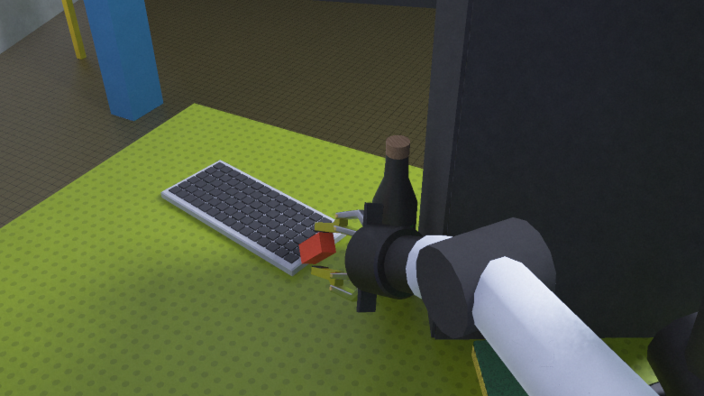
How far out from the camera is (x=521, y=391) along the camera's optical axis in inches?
29.91

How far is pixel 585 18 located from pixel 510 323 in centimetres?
29.9

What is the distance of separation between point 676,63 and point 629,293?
1.012 ft

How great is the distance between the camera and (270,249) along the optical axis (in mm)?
976

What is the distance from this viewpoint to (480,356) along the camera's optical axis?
801mm

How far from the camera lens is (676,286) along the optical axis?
0.806m

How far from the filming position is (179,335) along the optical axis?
2.831 feet

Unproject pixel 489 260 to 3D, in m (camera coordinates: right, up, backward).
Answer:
(0.116, -0.052, -0.551)

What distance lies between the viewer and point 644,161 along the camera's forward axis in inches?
27.42

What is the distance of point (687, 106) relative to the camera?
65.9cm

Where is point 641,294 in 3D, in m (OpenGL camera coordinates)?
(0.360, -0.120, -0.813)

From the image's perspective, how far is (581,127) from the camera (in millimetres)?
671

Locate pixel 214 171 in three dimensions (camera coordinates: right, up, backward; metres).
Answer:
(-0.238, 0.045, -1.143)

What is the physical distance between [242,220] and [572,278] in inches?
19.75

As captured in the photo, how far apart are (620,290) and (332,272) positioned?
1.173 ft

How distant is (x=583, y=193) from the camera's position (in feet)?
2.364
